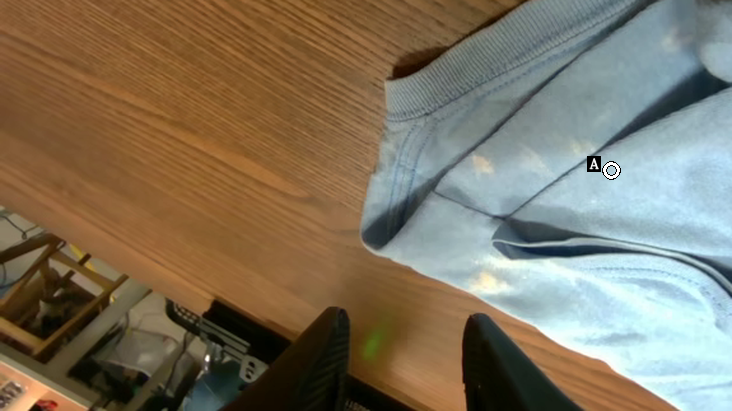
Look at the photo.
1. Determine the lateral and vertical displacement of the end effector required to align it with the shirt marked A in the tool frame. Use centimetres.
right by 8.3 centimetres, up by 0.3 centimetres
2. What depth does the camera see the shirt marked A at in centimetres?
roughly 16.7 centimetres
